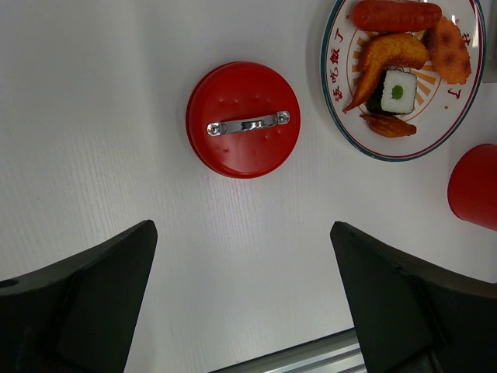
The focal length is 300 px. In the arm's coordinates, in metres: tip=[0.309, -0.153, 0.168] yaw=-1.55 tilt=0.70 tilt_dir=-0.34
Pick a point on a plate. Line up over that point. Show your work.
Plate: pixel (443, 105)
Where the gripper would land: (201, 175)
Offset right in the picture ≈ 0.274 m
Offset up in the picture ≈ 0.073 m
Picture right, in the arm's axes = (cos(yaw), sin(yaw)) = (cos(-1.55), sin(-1.55)) = (0.021, -1.000)
Picture up, in the arm's axes = (-sin(yaw), cos(yaw)) = (1.000, 0.021)
Move = offset right · picture right + offset up · picture up = 0.274 · (0.021, -1.000) + 0.073 · (1.000, 0.021) = (0.079, -0.272) m
New position = tip + move = (0.309, -0.153) + (0.079, -0.272) = (0.388, -0.425) m
Length of the move = √(0.079² + (-0.272)²) = 0.283 m
Lined up before moving (within 0.02 m)? 0.283 ≥ 0.02, so no
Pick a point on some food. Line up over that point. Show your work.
Food: pixel (382, 15)
Where the gripper would land: (201, 175)
Offset right in the picture ≈ 0.162 m
Offset up in the picture ≈ 0.149 m
Picture right, in the arm's axes = (cos(yaw), sin(yaw)) = (cos(-1.55), sin(-1.55)) = (0.021, -1.000)
Picture up, in the arm's axes = (-sin(yaw), cos(yaw)) = (1.000, 0.021)
Move = offset right · picture right + offset up · picture up = 0.162 · (0.021, -1.000) + 0.149 · (1.000, 0.021) = (0.152, -0.159) m
New position = tip + move = (0.309, -0.153) + (0.152, -0.159) = (0.461, -0.312) m
Length of the move = √(0.152² + (-0.159)²) = 0.220 m
Lined up before moving (within 0.02 m)? 0.220 ≥ 0.02, so no
